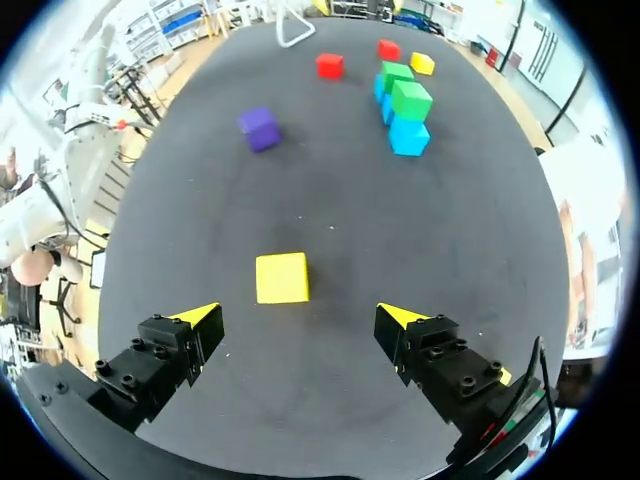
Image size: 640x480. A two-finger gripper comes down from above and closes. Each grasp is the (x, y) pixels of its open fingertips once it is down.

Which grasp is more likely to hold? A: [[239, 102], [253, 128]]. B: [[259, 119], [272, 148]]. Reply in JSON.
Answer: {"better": "B", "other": "finger_hits_object"}

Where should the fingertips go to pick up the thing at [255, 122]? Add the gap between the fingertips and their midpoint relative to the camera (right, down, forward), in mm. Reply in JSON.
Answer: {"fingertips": [[238, 144], [284, 125]], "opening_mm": 51, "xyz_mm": [-46, -101, 199]}

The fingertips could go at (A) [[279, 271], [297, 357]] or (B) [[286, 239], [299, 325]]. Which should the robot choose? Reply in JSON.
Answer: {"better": "B", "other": "finger_hits_object"}

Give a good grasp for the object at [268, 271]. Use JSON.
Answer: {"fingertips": [[251, 284], [324, 280]]}

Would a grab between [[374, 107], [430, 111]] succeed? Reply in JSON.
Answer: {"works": true}

